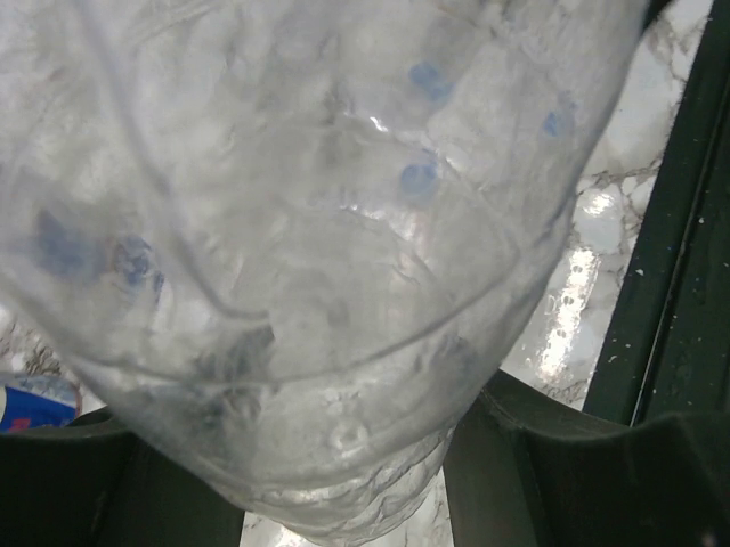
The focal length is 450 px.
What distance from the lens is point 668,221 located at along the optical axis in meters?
0.344

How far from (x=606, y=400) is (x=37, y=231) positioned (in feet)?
1.211

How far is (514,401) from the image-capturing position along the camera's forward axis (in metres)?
0.084

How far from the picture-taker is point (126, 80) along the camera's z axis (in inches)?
10.10

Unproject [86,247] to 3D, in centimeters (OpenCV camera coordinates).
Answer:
(-15.1, -1.7, 23.7)

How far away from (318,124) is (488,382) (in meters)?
0.190

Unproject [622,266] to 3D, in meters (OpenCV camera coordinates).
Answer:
(0.188, -0.010, 0.329)

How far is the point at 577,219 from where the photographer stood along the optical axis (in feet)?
1.123

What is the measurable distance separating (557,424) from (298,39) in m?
0.254

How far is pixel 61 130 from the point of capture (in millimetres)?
256

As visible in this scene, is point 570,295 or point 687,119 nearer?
point 570,295

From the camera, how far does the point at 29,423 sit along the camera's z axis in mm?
287

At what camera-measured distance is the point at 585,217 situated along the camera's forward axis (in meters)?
0.342

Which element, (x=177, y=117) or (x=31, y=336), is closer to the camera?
(x=177, y=117)

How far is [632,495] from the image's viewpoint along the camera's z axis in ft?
0.135

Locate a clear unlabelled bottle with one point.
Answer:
(319, 228)

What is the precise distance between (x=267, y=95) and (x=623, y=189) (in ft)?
0.907

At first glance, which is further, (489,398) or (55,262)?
(55,262)
